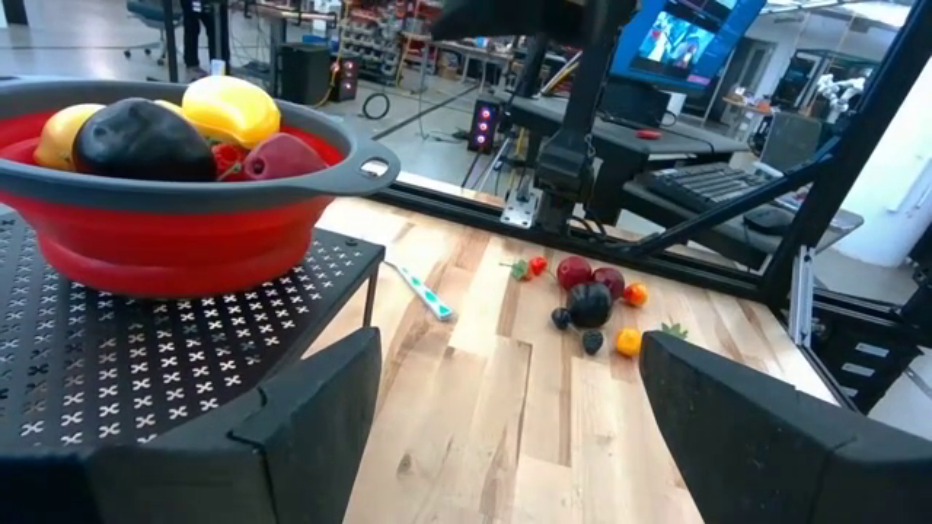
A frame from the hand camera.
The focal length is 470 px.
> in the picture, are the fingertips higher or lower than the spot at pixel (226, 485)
Higher.
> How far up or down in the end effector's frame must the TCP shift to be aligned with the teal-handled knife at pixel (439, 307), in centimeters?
Down: 15.3 centimeters.
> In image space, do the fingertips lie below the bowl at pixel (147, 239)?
Yes.
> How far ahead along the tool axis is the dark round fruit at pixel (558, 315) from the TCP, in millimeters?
359 millimeters.
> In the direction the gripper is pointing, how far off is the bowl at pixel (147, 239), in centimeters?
9.0 centimeters.
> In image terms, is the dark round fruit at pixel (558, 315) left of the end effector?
No.
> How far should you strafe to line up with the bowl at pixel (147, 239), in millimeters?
Left: 145 millimeters.
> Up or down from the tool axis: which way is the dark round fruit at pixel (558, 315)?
Down.
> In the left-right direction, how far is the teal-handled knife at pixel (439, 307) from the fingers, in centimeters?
Left: 4.4 centimeters.
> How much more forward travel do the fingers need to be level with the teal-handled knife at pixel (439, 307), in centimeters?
35.1 centimeters.
